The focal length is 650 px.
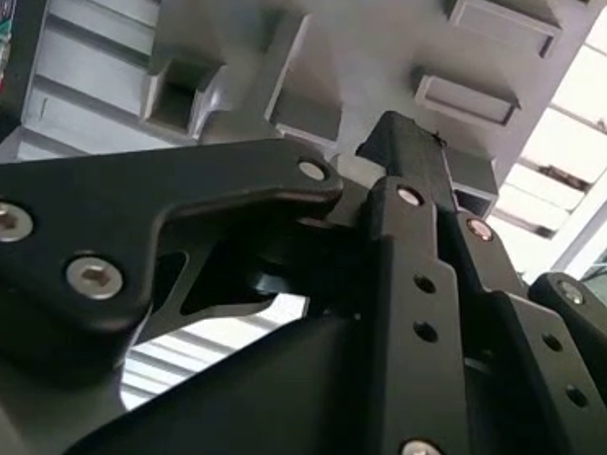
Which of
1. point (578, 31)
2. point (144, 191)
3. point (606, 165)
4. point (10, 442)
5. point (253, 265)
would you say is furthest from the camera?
point (606, 165)

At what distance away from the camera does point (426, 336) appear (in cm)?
9.0

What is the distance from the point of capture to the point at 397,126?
0.529ft

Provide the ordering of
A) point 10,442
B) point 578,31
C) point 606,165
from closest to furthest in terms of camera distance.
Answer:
point 10,442 → point 578,31 → point 606,165

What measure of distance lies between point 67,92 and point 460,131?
9.11 inches

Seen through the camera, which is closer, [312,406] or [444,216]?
[312,406]

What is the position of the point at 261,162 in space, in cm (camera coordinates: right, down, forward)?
(-0.7, -1.1, 11.3)

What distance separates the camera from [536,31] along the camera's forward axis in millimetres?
316

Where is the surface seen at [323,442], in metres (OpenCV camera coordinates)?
(0.002, 0.024, 0.073)

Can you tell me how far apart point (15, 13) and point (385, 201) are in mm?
298

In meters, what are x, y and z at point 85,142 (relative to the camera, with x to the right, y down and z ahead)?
(-0.133, -0.053, 0.406)

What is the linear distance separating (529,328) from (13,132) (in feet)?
1.147

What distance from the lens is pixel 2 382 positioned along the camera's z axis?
0.075 meters

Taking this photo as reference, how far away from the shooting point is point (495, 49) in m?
0.332

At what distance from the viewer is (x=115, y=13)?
356 millimetres

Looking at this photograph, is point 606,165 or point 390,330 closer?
point 390,330

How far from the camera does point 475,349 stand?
10.4cm

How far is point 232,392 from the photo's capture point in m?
0.075

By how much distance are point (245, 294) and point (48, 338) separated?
51mm

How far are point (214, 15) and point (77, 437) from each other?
304mm

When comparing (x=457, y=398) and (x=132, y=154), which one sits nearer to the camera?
(x=457, y=398)

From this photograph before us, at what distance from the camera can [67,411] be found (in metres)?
0.075

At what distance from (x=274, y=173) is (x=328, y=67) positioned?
253 mm
